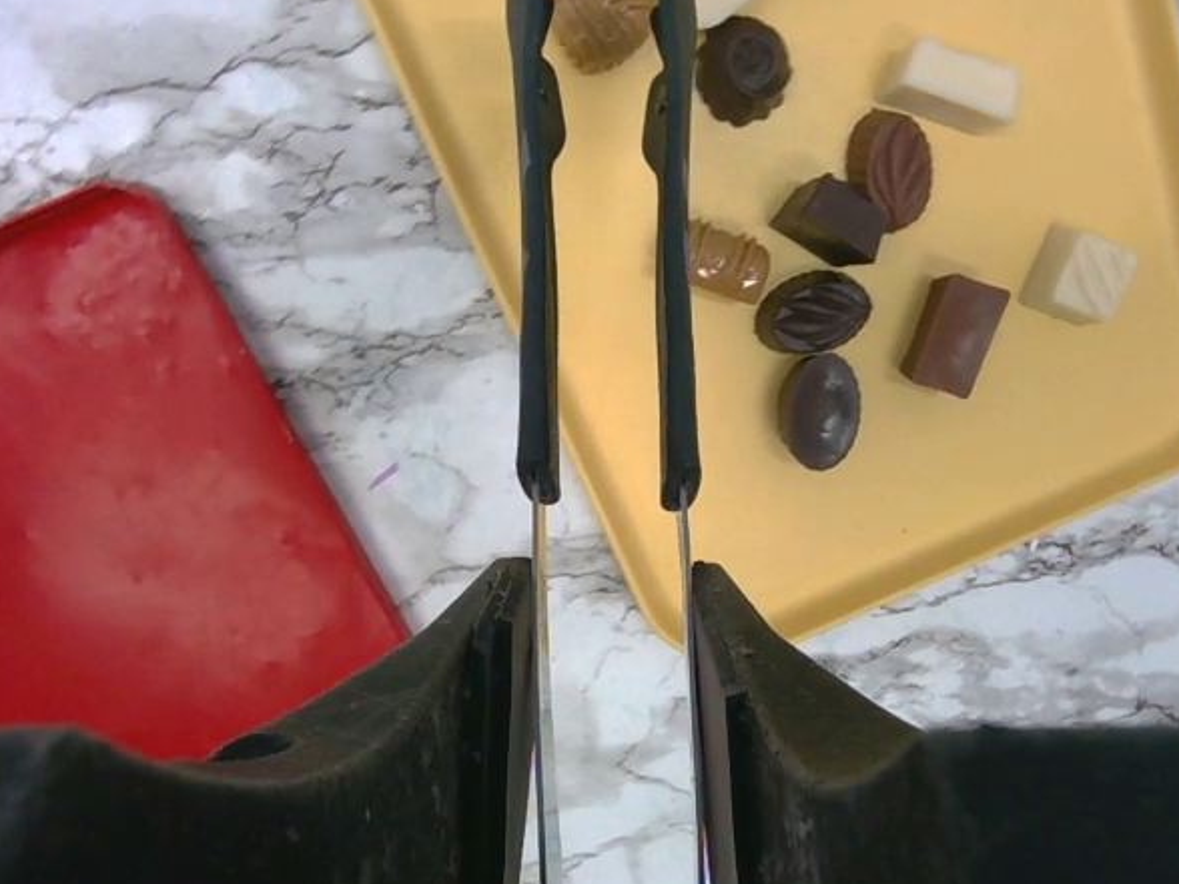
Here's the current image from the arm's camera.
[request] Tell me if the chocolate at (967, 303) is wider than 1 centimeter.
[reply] yes
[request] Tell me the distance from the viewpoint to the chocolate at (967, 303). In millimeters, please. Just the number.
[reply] 269
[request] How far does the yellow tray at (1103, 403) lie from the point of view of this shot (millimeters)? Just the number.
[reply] 301
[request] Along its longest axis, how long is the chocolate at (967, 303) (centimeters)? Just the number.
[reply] 3.5
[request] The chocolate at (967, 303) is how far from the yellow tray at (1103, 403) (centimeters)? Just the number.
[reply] 7.4
